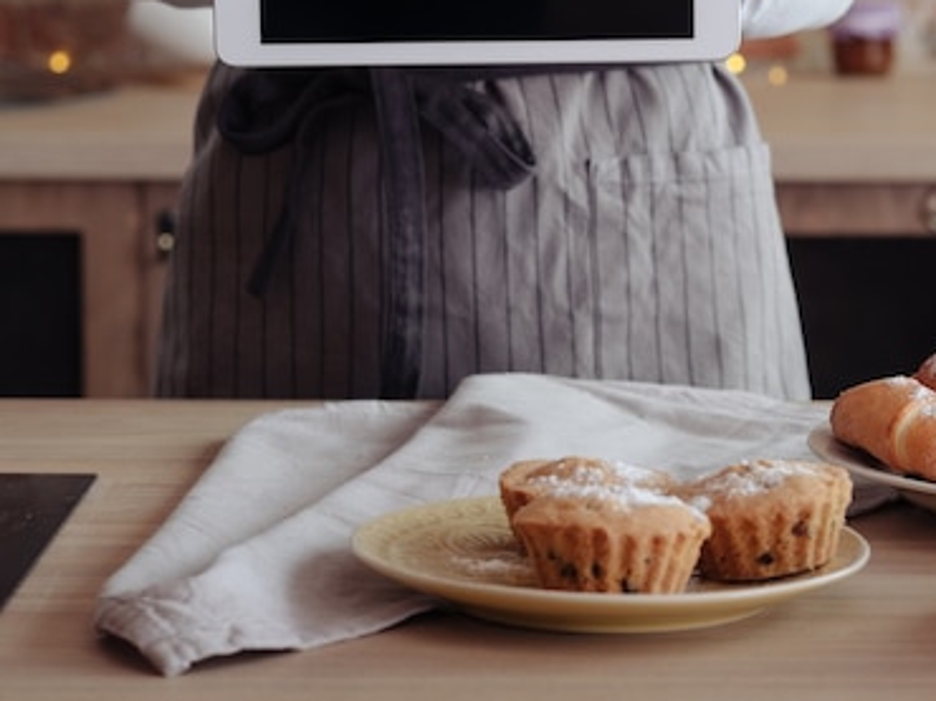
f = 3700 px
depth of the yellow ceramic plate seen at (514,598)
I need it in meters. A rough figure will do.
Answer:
1.5
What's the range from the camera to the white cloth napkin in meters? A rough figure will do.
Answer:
1.8
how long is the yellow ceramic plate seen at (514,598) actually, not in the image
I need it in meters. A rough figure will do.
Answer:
0.2
